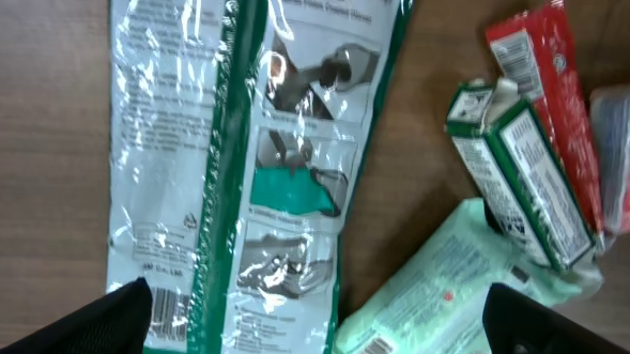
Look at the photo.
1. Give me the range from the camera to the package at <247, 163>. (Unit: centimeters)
17.0
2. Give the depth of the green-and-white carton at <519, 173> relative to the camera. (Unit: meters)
0.158
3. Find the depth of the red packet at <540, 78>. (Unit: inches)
6.3
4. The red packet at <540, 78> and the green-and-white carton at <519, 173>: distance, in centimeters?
4.6
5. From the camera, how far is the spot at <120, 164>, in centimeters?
17.4
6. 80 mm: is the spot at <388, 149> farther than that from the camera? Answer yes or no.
yes
